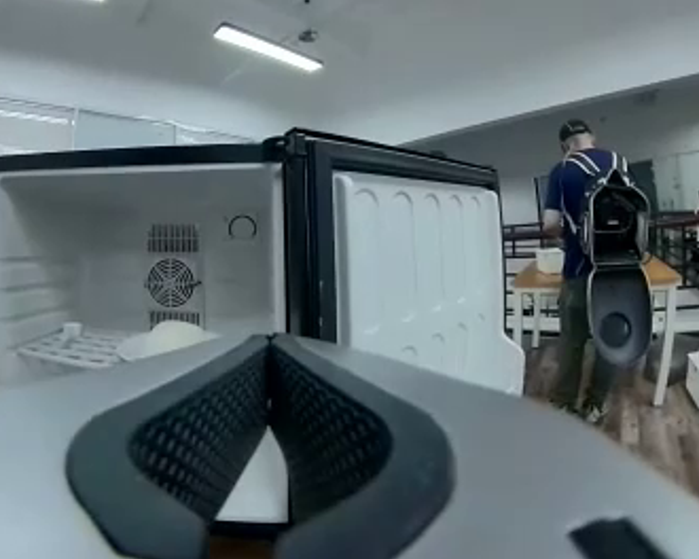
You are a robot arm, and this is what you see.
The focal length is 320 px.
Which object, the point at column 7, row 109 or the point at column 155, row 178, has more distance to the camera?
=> the point at column 7, row 109
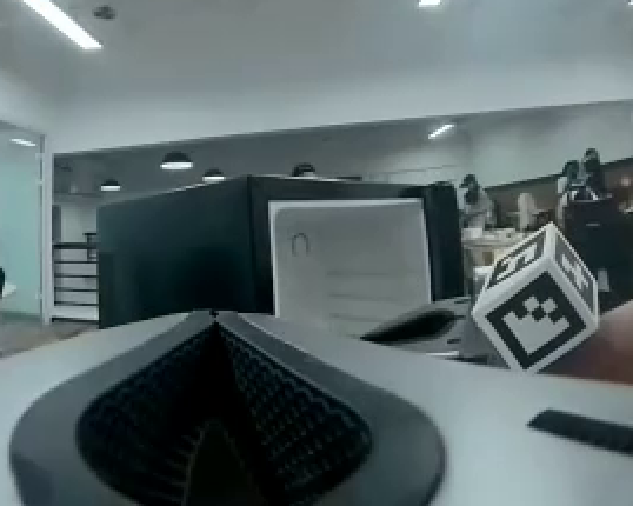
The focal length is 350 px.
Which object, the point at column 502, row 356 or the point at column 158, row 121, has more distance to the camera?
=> the point at column 158, row 121
